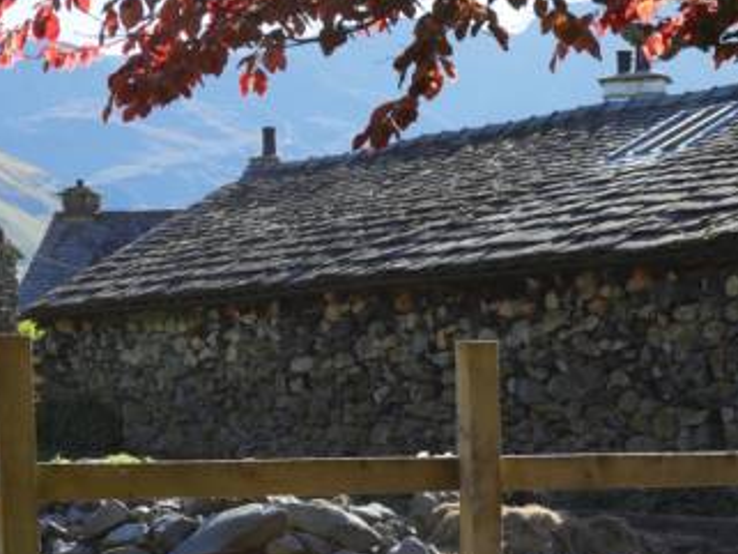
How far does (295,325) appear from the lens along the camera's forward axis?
2081cm

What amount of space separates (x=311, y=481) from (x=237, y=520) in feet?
26.2

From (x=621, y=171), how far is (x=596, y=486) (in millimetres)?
13709

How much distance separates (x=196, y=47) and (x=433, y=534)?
9290 millimetres

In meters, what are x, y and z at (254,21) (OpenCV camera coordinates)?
(-0.35, -0.77, 5.68)

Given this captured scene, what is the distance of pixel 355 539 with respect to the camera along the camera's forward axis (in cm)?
1372

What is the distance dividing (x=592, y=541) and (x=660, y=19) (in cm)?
796

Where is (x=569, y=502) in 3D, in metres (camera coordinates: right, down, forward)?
(1.90, 2.14, 17.49)

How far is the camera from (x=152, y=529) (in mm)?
14404

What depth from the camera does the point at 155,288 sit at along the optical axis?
23465 millimetres

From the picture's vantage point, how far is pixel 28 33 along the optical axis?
612cm

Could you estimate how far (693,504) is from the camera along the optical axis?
1628 centimetres

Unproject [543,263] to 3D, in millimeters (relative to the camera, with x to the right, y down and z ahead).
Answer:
(1628, -122, 17326)

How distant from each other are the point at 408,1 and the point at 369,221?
16.8 m

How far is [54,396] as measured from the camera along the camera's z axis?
2509cm

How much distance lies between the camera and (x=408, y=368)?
1912 centimetres

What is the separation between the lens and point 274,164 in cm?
2904
